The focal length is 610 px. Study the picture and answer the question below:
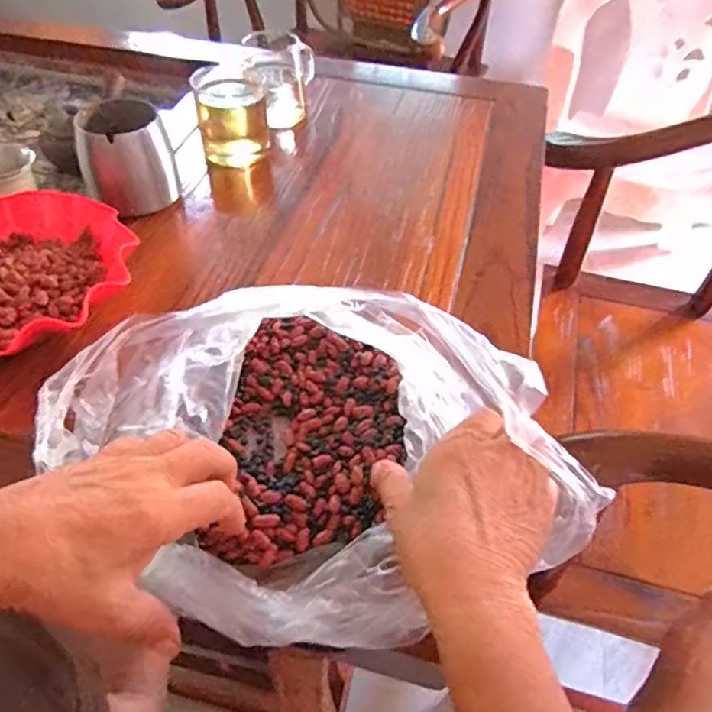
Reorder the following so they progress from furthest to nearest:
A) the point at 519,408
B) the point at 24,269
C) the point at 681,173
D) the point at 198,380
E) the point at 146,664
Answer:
the point at 681,173
the point at 146,664
the point at 24,269
the point at 198,380
the point at 519,408

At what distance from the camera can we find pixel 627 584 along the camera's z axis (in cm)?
61.6

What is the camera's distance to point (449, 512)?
29.1 centimetres

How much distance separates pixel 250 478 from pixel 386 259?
10.49 inches

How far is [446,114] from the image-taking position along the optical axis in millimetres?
769

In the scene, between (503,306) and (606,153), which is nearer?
(503,306)

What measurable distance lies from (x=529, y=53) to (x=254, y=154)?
1356 millimetres

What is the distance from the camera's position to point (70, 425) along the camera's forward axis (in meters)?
0.368

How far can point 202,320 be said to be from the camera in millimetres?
407

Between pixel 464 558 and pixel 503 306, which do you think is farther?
pixel 503 306

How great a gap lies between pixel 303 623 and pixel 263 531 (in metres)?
0.074

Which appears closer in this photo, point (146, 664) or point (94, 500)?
point (94, 500)

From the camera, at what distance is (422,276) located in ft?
1.819

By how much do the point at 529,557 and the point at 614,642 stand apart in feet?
2.911

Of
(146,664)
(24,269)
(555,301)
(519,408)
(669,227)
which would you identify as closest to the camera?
(519,408)

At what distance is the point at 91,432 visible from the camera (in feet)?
1.247

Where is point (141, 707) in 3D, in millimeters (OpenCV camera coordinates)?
(-207, 340, 585)

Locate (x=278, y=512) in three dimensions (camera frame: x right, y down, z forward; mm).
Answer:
(-48, 96, 373)

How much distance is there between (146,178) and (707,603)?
658 mm

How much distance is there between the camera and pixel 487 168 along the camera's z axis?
67.8 centimetres

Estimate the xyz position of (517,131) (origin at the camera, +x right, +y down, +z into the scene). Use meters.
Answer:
(0.197, -0.274, 0.739)

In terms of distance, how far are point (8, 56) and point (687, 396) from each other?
1086 mm

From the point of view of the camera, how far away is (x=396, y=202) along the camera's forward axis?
62.7 cm
